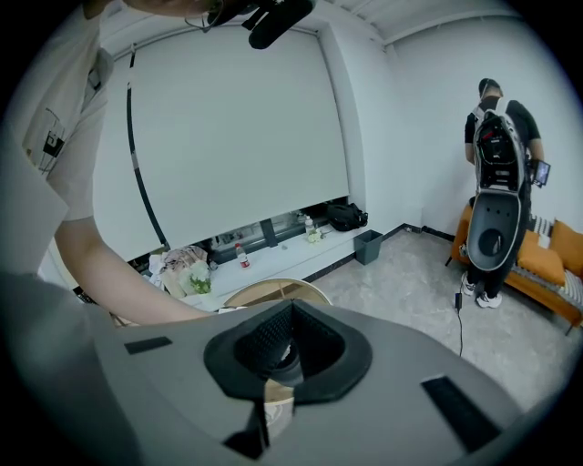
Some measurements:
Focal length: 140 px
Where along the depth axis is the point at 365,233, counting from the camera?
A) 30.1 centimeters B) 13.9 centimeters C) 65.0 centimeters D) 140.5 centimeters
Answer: D) 140.5 centimeters
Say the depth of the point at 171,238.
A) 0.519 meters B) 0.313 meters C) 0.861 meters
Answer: C) 0.861 meters
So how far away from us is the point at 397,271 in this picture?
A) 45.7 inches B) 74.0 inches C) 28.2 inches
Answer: A) 45.7 inches
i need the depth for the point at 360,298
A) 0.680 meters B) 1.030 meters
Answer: B) 1.030 meters
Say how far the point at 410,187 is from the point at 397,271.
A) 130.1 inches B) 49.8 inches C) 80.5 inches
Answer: B) 49.8 inches
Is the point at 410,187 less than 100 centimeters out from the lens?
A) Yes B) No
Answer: B) No
